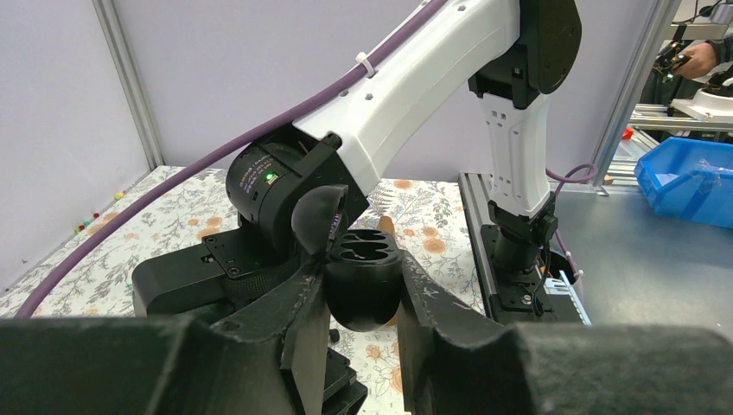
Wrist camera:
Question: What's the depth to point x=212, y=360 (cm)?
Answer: 4.1 cm.

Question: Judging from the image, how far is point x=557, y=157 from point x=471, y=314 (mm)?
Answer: I'd say 859 mm.

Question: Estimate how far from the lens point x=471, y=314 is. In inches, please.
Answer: I'd estimate 3.3 in.

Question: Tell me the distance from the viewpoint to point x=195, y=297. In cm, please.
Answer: 21.3 cm or so.

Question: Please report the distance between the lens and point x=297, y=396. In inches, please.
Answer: The camera is 2.8 in from point x=297, y=396.

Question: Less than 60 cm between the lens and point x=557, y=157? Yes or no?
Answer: No.

